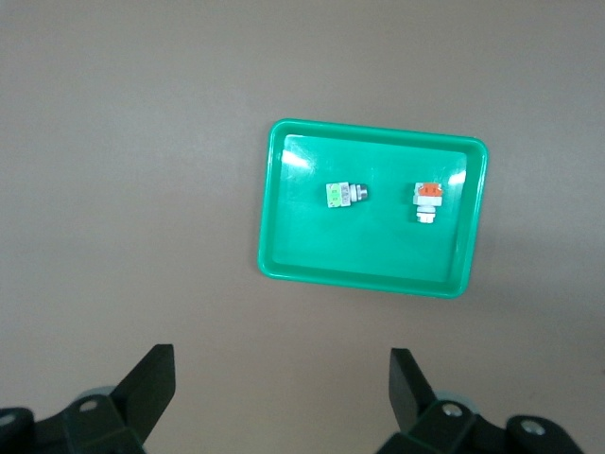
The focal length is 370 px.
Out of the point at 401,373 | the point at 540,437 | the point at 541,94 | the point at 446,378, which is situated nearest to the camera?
the point at 540,437

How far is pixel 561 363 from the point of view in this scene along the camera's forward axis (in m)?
0.615

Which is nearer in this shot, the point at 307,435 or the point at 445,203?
the point at 445,203

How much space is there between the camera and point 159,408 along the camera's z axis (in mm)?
136

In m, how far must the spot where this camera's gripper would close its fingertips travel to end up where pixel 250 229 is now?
0.455

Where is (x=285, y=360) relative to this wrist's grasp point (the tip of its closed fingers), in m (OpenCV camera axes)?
(-0.023, 0.163, 0.470)

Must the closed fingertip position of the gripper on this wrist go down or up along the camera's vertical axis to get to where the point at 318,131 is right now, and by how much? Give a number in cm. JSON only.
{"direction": "up", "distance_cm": 21.7}

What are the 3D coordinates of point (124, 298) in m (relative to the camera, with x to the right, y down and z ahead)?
(-0.314, 0.117, 0.631)

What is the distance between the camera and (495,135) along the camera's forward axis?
1.881 ft

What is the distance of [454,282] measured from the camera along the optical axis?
59.1 cm

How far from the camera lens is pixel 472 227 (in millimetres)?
570

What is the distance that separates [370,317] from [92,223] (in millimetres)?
496

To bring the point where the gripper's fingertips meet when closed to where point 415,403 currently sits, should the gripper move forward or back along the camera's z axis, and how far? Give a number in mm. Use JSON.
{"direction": "back", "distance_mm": 49}

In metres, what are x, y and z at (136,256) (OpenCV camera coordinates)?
(-0.287, 0.044, 0.621)

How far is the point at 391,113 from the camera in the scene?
576mm

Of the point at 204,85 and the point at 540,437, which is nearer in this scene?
the point at 540,437

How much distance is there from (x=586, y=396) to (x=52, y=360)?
3.068 ft

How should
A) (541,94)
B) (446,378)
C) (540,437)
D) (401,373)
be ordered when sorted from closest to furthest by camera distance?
(540,437) < (401,373) < (541,94) < (446,378)

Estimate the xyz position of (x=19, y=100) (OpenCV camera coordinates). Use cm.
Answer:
(-46.8, -21.3, 59.5)

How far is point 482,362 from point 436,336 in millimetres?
93

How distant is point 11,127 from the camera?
60.1 centimetres

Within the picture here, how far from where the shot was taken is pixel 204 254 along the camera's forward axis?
0.616 metres

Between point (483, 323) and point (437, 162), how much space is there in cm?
28.0

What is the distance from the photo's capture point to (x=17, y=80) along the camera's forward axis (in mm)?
591

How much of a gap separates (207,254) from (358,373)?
12.95 inches

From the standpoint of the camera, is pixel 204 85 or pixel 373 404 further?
pixel 373 404

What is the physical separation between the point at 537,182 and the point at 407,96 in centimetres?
24.8
